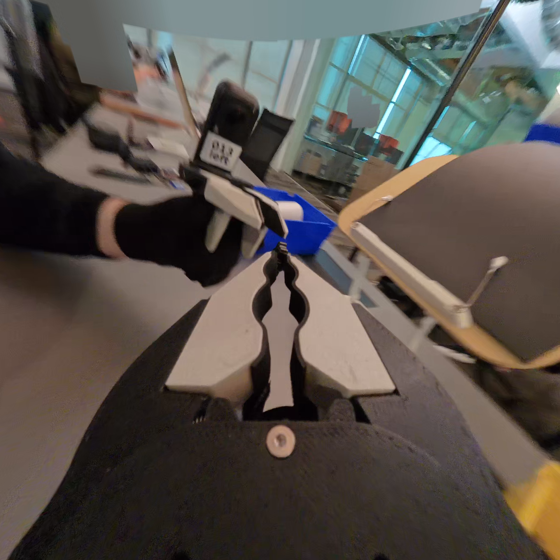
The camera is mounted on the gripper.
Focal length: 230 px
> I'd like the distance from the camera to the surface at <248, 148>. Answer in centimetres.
About 173.8 cm.
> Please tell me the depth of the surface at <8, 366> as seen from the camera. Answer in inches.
About 8.9 in.
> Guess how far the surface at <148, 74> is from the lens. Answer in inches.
About 73.5 in.
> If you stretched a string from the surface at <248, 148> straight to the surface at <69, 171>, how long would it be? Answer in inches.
About 53.8 in.
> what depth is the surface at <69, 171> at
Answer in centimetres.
About 60.0 cm.
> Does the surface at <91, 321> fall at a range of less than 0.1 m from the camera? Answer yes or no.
No.
